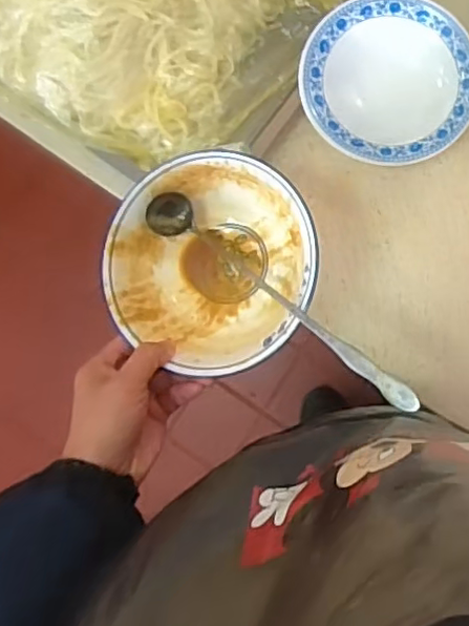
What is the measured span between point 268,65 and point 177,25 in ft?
0.304

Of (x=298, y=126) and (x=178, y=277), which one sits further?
(x=298, y=126)

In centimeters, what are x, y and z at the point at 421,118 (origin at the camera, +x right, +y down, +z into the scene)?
(17.0, -17.7, 53.0)

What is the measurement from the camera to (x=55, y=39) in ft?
1.820

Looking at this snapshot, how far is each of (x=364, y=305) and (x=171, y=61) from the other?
29.4 centimetres

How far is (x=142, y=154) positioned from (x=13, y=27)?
0.162 metres

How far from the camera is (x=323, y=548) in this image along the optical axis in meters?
0.308

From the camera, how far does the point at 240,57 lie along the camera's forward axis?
0.587 metres

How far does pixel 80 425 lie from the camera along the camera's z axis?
18.38 inches

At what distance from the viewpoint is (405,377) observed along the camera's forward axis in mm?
577

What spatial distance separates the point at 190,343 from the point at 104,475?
0.103 m

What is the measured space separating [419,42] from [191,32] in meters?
0.217

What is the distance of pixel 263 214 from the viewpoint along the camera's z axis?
50.1 centimetres

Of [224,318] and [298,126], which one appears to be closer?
[224,318]

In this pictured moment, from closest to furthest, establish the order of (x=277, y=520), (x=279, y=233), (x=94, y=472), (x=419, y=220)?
(x=277, y=520) < (x=94, y=472) < (x=279, y=233) < (x=419, y=220)

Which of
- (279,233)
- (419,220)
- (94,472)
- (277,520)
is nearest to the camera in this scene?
(277,520)

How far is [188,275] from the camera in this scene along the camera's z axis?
51.9 cm

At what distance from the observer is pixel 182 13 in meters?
0.560

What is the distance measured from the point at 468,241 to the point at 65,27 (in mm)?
416

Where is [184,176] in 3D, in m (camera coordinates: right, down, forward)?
(-0.038, -0.106, 0.485)

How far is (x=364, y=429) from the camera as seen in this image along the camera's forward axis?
43.8 centimetres

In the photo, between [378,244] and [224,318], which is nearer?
[224,318]

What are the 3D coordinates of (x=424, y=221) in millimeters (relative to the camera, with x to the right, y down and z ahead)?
(181, -87, 572)
